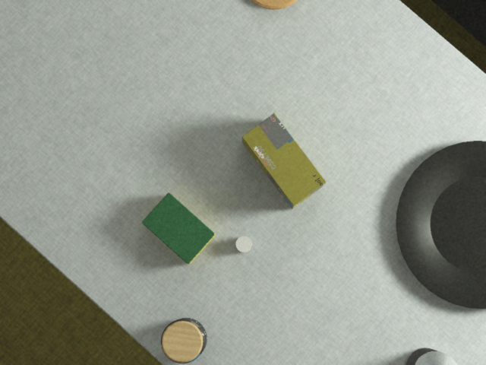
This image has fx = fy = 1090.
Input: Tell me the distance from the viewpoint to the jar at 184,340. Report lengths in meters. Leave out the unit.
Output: 1.60
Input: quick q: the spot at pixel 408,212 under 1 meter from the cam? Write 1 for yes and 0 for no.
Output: 0
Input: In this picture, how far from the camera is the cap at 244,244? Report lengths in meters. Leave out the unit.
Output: 1.70
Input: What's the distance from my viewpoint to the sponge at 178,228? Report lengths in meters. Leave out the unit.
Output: 1.69
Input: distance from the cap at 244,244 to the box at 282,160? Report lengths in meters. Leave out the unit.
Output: 0.15
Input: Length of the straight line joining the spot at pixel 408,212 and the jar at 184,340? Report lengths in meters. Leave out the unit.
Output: 0.41
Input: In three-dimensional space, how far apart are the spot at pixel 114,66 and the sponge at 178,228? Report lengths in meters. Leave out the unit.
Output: 0.29
